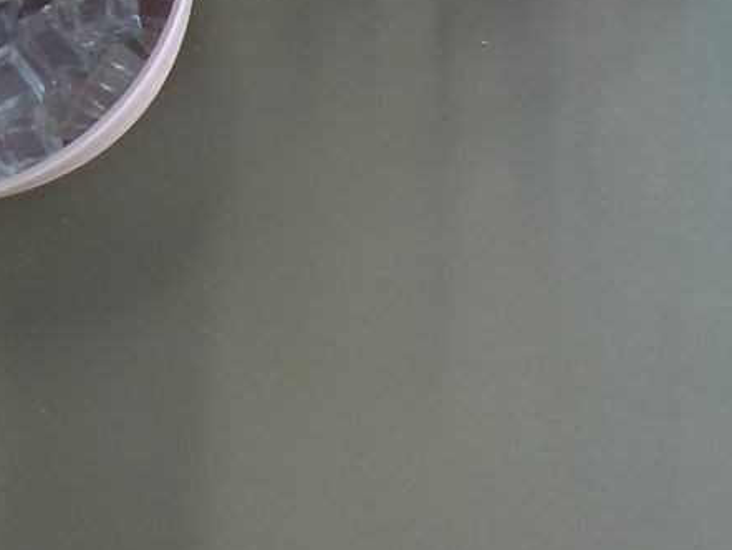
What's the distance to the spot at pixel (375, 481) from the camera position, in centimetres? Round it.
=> About 36 cm.
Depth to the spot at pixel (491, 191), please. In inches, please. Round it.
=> The camera is 14 in from the spot at pixel (491, 191).
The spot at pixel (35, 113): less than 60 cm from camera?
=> Yes
